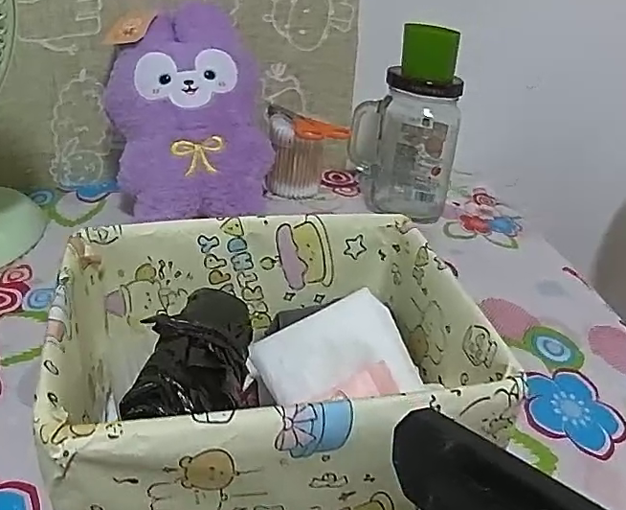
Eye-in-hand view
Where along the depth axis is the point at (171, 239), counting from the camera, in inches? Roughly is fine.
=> approximately 12in
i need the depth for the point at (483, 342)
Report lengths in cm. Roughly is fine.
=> approximately 26cm
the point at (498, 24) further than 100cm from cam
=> nope
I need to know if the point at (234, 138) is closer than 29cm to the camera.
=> nope
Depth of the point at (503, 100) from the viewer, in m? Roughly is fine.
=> approximately 0.69m
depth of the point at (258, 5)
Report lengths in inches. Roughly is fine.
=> approximately 22in
